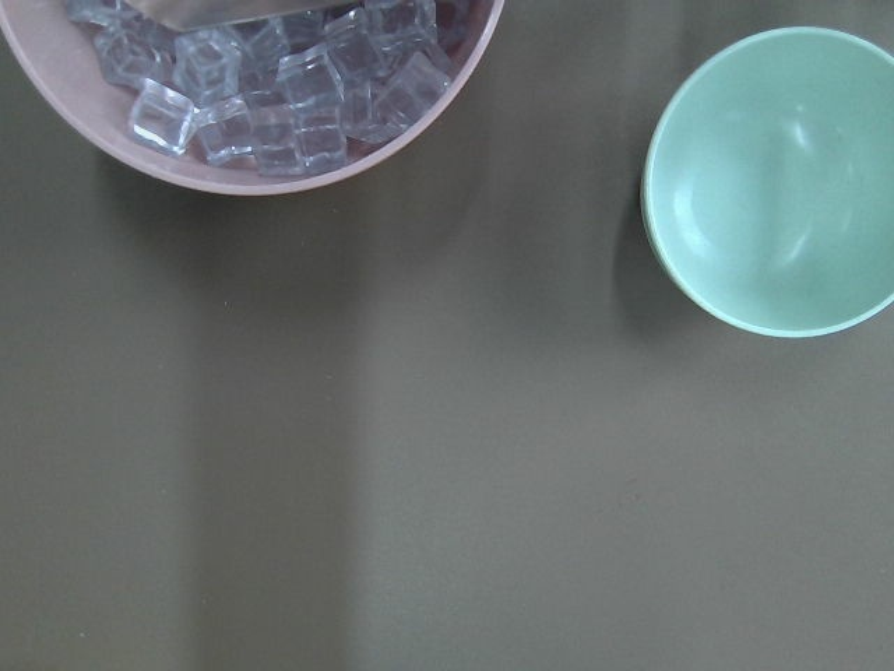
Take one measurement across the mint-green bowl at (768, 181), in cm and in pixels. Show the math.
Real span ≈ 13.3 cm
Edges: (768, 32), (768, 334)
Apparent span = 334 - 32 = 302 px
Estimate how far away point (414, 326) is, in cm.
34.7
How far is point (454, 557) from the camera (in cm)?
35.7
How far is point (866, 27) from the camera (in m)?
0.337
